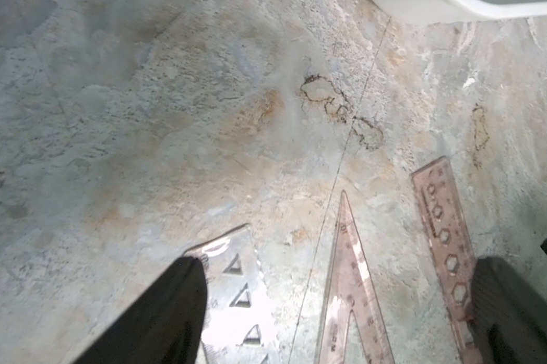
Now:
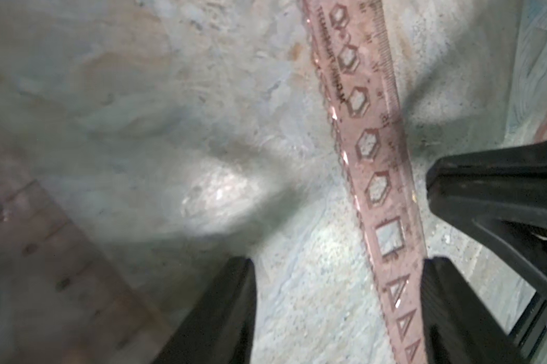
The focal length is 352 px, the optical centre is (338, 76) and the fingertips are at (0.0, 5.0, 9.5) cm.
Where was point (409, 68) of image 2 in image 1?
[498, 202]
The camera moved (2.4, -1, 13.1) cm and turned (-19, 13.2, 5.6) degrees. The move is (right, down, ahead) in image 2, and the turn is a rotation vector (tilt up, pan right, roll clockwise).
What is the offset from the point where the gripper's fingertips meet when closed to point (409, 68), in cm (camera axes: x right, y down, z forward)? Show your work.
In image 1: (498, 202)
Lens distortion: small
Without the rotation = (498, 202) rotated by (19, -13.2, -5.6) degrees = (407, 65)
Disparity in y = 65 − 68 = -3 px, too small to triangulate
Estimated depth ≈ 13.6 cm
Right of the camera = (x − centre x) × depth ÷ focal length = (409 − 338) × 13.6 ÷ 352 = 2.7 cm
Down from the camera = (y − centre y) × depth ÷ focal length = (68 − 76) × 13.6 ÷ 352 = -0.3 cm
Offset = (right, down, depth) − fingertips = (2.7, -0.3, 13.6) − (0.0, 5.0, 9.5) = (2.7, -5.3, 4.1) cm
If I closed now, would that point be between the fingertips? no
